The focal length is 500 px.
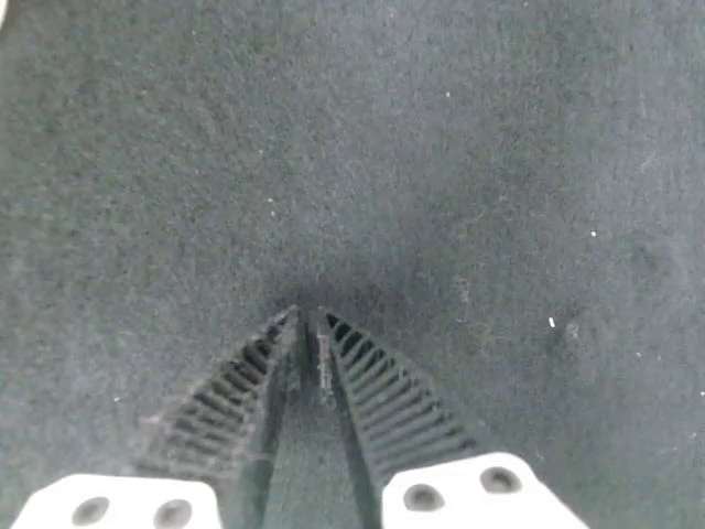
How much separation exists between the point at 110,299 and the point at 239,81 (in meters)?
0.06

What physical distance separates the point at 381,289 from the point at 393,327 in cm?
1.1

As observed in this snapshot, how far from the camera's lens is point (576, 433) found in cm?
15.2

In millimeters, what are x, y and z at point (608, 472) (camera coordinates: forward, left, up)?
(155, -81, -66)

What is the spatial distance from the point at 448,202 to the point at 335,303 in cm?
4.3

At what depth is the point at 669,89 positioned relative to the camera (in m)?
0.15

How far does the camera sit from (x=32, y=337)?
12.1 centimetres

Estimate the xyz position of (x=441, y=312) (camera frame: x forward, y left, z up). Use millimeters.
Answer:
(141, -27, -16)

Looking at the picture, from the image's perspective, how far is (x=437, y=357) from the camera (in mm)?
142

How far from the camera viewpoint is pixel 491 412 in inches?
5.75

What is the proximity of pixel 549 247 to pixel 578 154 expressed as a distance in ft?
0.09

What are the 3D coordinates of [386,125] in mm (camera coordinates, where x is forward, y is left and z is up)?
(135, -11, 36)

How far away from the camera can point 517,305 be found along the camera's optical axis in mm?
146

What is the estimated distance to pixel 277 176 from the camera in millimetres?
130

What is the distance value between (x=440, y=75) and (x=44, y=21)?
9.8 cm

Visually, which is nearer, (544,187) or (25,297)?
(25,297)

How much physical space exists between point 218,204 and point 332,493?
82mm

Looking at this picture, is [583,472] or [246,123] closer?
[246,123]

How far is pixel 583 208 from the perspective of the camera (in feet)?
0.49

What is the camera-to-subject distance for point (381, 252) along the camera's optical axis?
13.7 centimetres
